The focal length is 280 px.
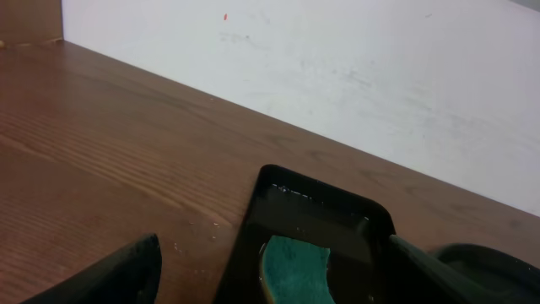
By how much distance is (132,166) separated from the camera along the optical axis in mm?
348

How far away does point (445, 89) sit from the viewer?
1.763 feet

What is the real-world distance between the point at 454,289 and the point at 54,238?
0.984ft

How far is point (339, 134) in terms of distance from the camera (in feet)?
2.009

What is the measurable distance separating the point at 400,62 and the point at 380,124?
13.1 centimetres

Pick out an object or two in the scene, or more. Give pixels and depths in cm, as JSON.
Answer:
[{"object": "yellow underside", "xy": [290, 270], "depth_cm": 25.7}]

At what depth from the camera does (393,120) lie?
0.581m

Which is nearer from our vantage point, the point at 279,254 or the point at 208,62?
the point at 279,254

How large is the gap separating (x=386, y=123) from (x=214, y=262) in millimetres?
466

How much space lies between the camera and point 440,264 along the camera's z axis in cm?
7.1

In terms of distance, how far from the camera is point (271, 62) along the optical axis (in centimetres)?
56.3

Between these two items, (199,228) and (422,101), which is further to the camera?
(422,101)

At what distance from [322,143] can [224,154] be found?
0.234 m

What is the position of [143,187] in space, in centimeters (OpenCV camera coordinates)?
(-15.5, 4.1, 32.5)

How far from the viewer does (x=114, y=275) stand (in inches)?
2.71

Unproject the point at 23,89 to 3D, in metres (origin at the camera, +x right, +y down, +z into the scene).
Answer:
(-0.377, -0.095, 0.410)

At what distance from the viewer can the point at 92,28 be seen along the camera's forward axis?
58.5cm

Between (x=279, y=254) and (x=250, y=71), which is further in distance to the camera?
(x=250, y=71)
